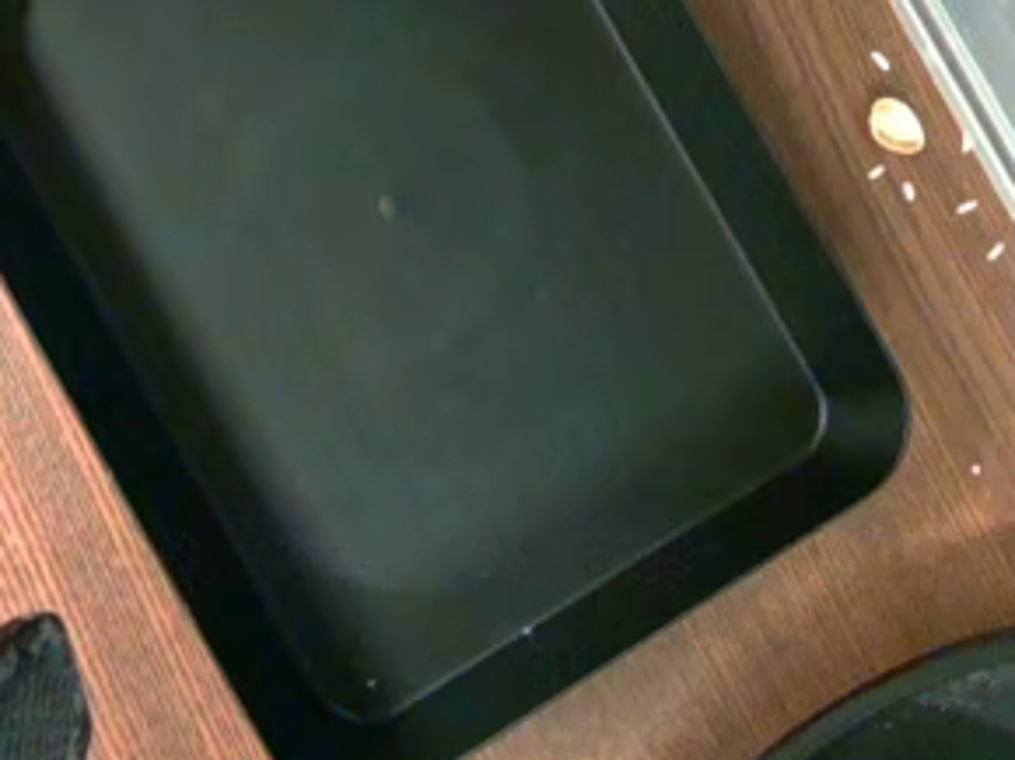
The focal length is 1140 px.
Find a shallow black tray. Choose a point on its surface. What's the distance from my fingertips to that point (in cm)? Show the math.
Where the fingertips would meet: at (632, 670), depth ≈ 9.5 cm
Shallow black tray: at (467, 351), depth ≈ 33.0 cm
Forward = object depth - fingertip depth = 33.0 - 9.5 = 23.5 cm
Right of the fingertips ≈ -5.0 cm
Down from the fingertips ≈ -0.9 cm
Straight-line distance = sqrt(forward^2 + right^2 + down^2) = sqrt(23.5^2 + (-5.0)^2 + (-0.9)^2) = 24.0 cm
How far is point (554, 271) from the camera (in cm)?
33.7
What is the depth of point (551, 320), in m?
0.336
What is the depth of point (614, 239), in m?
0.342
